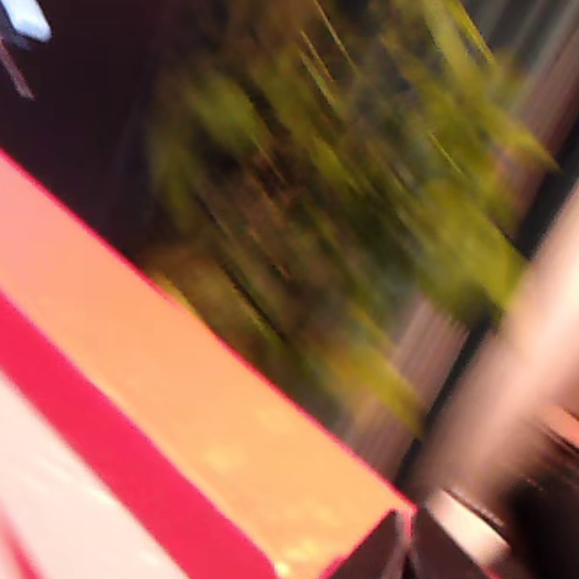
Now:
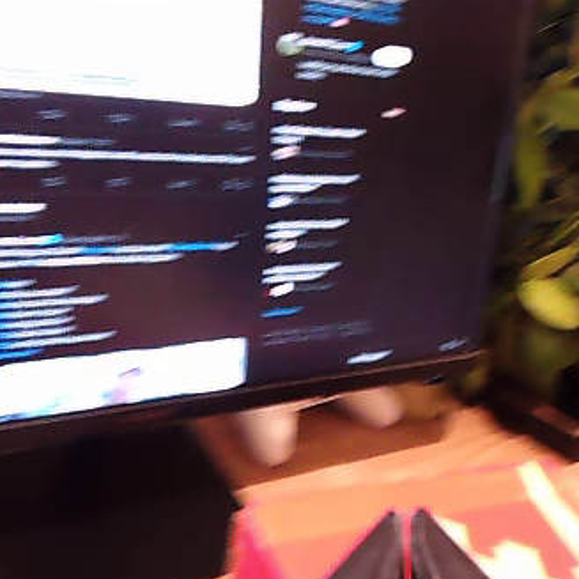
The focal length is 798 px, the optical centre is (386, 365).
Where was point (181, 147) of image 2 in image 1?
out of view
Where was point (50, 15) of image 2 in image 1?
out of view
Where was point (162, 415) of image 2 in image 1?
out of view
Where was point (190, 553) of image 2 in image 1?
out of view
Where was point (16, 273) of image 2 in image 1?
out of view
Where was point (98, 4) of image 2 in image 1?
out of view
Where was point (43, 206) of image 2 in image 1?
out of view
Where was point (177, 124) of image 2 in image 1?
out of view
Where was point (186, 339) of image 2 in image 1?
out of view
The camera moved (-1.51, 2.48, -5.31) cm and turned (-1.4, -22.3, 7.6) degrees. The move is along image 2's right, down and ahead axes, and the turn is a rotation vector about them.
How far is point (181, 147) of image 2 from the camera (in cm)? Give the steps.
Match in image 1: out of view, so can't triangulate
Depth ≈ 44.3 cm
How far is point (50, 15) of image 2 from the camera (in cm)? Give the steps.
Match in image 1: out of view, so can't triangulate
Depth ≈ 38.3 cm
